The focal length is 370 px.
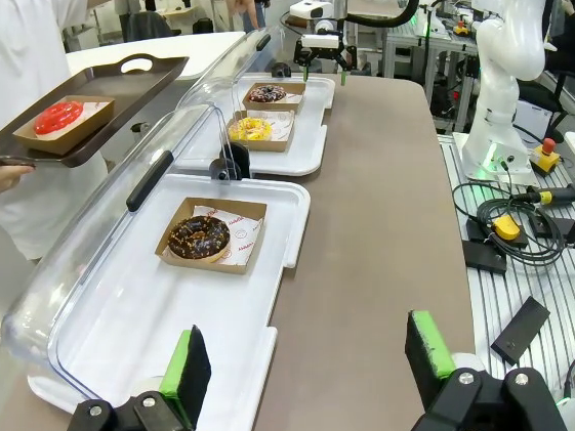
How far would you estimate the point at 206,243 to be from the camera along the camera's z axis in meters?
0.53

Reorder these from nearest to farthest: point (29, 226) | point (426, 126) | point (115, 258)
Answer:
point (115, 258)
point (29, 226)
point (426, 126)

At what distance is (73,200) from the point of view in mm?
717

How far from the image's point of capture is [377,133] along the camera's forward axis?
0.80 meters

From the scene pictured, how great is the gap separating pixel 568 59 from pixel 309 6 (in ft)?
7.01

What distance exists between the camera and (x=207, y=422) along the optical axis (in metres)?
0.36

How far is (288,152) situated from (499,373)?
22.48 inches

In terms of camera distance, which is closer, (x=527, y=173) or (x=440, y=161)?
(x=440, y=161)

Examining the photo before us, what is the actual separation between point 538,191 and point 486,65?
34.9 cm

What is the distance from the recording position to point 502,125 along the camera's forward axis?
0.83 metres

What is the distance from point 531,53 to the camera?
2.124ft

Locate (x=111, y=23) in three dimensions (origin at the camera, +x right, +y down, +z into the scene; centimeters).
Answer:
(-263.2, -293.2, 464.7)

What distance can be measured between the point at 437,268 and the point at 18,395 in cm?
62.3

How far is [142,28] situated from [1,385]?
11.133ft

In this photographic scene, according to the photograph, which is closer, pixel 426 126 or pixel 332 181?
pixel 332 181

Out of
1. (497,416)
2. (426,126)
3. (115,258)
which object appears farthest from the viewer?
(426,126)

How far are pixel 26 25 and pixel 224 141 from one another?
0.47 m

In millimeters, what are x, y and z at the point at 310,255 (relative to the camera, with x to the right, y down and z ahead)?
(33, 59, 544)

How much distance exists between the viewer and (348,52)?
2.670ft

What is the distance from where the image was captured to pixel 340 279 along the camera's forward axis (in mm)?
510

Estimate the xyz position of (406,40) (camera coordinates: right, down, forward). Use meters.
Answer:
(0.781, -1.138, 2.154)

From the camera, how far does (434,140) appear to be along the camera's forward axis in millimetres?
774

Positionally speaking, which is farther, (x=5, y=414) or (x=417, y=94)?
(x=417, y=94)
